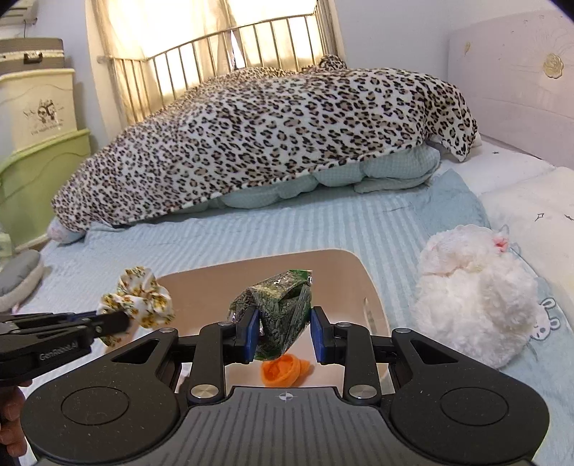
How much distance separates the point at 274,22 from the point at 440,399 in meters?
2.151

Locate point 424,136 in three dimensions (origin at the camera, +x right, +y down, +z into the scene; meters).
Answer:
(0.394, -0.328, 0.640)

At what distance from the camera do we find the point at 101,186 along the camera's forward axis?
778 millimetres

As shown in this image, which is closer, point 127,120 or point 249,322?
point 249,322

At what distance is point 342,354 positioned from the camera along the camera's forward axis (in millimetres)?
96

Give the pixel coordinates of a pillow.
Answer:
[538, 222]

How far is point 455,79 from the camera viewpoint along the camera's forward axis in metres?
0.916

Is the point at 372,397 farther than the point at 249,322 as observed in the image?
No

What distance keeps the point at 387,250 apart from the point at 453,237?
0.199 m

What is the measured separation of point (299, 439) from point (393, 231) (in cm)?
56.3

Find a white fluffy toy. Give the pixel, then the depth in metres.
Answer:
(474, 301), 0.243 metres

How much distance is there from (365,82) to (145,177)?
2.344 ft

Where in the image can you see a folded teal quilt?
(377,172)

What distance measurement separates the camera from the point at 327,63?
3.601ft

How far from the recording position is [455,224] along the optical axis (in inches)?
20.07

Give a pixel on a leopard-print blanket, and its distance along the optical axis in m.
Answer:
(273, 136), 0.657 m

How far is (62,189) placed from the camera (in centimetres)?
80.8

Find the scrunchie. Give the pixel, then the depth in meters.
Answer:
[140, 299], 0.207 meters

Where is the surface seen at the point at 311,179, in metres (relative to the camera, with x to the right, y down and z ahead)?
(0.077, -0.215, 0.773)

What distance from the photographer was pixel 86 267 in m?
0.651

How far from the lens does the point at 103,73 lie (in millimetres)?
1140

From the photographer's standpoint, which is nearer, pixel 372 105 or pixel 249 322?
pixel 249 322
